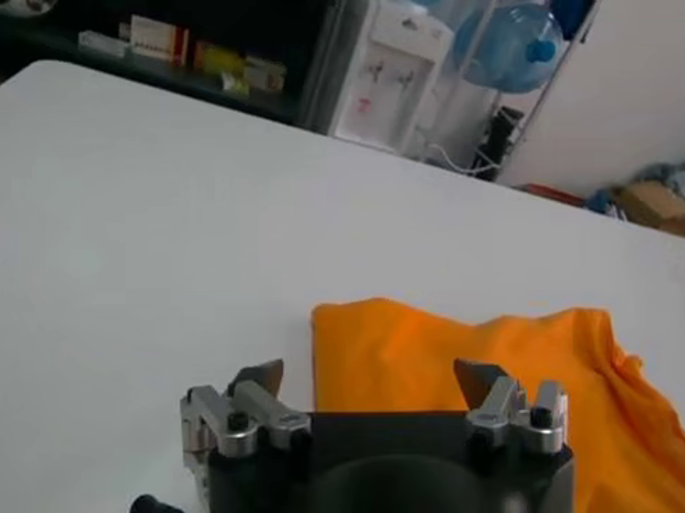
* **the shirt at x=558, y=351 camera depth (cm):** 33.4
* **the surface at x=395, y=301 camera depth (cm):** 33.2
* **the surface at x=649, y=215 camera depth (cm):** 210.9
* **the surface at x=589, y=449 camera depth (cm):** 27.7
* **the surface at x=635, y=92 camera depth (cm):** 206.2
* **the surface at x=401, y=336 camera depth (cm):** 31.2
